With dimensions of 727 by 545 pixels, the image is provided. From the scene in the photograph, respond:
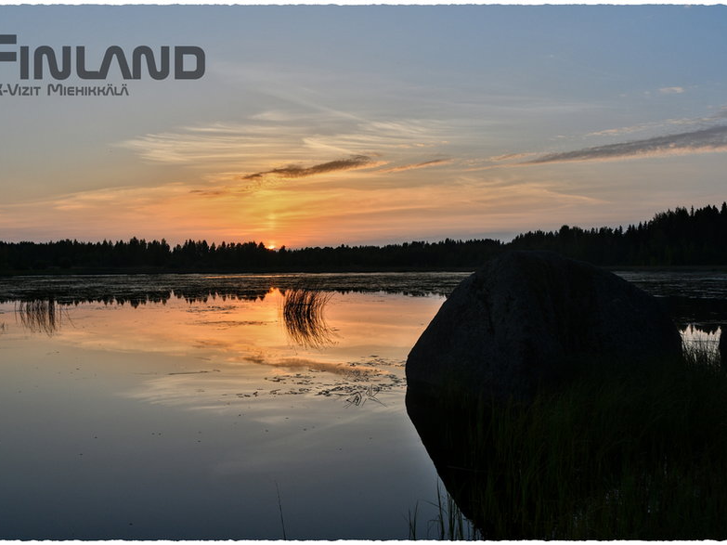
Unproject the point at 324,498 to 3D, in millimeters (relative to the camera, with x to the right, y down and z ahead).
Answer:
(-353, 2038, 6005)

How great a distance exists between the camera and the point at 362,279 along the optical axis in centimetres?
5279

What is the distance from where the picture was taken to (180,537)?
5303mm

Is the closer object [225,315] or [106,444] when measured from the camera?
[106,444]

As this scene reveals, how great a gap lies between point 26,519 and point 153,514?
1083mm

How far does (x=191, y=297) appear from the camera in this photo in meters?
31.4

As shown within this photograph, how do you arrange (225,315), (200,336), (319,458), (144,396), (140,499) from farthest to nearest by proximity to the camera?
(225,315), (200,336), (144,396), (319,458), (140,499)

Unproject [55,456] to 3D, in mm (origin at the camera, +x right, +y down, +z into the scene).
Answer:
(-3341, 1994, 7139)

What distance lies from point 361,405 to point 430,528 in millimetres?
3932

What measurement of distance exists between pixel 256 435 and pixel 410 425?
6.34 feet

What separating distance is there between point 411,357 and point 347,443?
345cm

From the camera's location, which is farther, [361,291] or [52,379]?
[361,291]

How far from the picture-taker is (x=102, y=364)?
12722 millimetres

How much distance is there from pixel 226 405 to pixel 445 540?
4882mm

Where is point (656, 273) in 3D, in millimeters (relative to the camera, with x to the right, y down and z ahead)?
(27672, 100, 63504)

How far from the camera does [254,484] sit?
6.32m

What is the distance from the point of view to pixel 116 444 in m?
7.53

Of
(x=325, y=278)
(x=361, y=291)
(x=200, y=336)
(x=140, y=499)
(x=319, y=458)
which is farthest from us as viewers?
(x=325, y=278)

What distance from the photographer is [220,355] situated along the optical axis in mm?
13692

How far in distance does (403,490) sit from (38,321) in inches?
674

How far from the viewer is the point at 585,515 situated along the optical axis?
5.19m

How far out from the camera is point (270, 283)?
46143 millimetres

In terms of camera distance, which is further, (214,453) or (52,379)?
(52,379)
